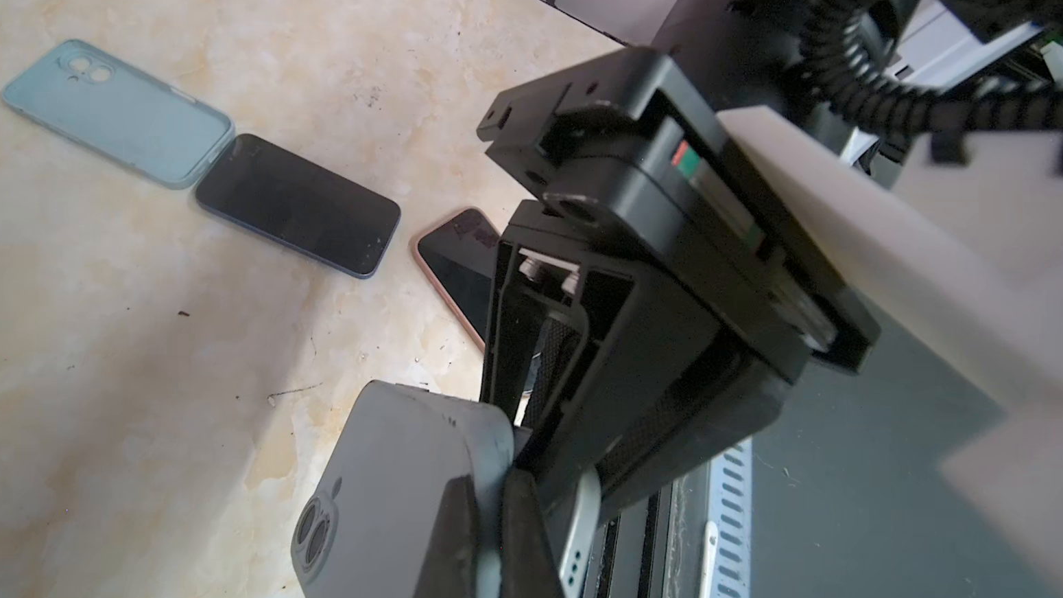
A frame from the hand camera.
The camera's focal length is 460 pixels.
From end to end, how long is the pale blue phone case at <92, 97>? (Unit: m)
0.158 m
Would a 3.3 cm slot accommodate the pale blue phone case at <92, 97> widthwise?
No
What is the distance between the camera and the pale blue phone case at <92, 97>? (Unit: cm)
36.7 cm
